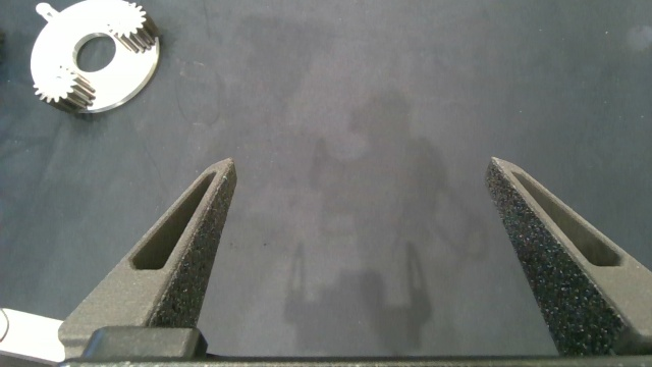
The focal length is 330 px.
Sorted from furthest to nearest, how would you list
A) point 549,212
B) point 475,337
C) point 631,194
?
point 631,194 > point 475,337 > point 549,212

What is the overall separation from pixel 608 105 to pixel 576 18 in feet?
0.34

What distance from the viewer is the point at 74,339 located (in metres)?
0.06

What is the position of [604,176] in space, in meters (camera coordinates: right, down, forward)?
(0.264, -0.007, 0.316)

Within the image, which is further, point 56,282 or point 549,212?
point 56,282

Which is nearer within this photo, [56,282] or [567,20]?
[56,282]

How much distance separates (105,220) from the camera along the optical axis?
0.33m

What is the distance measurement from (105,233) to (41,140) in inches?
5.20

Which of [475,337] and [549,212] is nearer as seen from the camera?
[549,212]

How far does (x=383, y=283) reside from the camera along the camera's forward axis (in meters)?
0.30

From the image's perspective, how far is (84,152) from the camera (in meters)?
0.35

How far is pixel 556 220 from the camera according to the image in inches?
3.84

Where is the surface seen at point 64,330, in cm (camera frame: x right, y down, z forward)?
(-5.3, 2.9, 6.5)

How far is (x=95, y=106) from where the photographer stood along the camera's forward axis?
0.35 metres

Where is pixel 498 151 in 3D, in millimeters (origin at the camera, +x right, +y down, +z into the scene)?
(166, -32, 326)

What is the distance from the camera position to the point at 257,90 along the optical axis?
351 millimetres

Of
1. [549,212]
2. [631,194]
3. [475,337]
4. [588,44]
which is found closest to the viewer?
[549,212]

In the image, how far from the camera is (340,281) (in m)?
0.31

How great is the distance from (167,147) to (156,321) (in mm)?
312

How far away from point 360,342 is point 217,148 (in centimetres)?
23.2

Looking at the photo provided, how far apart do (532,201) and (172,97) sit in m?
0.36

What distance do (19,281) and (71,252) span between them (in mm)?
54

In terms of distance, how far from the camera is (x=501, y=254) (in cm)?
30.5
